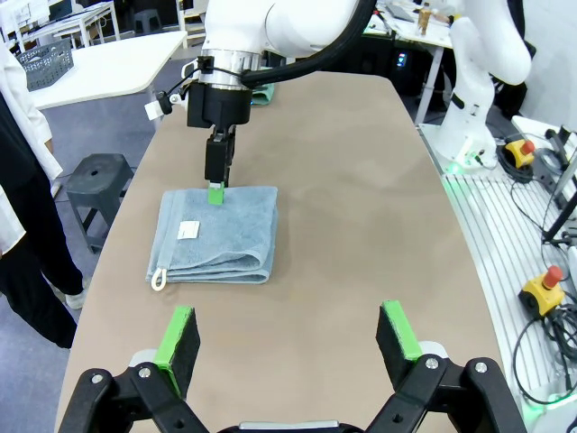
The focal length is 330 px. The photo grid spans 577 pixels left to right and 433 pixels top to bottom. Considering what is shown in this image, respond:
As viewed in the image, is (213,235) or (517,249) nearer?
(213,235)

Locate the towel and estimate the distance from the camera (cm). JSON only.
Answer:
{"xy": [220, 237], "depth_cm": 48.6}

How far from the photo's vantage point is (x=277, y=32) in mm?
380

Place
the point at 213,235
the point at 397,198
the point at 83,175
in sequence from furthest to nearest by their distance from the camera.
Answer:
1. the point at 83,175
2. the point at 397,198
3. the point at 213,235

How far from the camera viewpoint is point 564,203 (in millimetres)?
734

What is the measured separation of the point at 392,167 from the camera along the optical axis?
2.014ft

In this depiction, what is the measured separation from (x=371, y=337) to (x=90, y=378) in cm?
37.1

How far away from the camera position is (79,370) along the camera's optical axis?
0.343 m

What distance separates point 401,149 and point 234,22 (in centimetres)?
43.8

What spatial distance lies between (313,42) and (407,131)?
1.364ft

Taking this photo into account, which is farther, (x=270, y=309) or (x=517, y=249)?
(x=517, y=249)

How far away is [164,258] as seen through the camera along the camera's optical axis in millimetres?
457

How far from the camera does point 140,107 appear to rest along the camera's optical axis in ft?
8.107

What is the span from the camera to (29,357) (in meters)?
1.113

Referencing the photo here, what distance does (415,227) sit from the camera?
516 mm

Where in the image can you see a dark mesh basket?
(42, 65)

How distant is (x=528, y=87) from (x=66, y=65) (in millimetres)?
3531

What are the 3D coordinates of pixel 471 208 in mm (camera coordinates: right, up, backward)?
(468, 37, -741)

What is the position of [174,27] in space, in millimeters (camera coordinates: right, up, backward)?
(-1322, 2306, -3223)
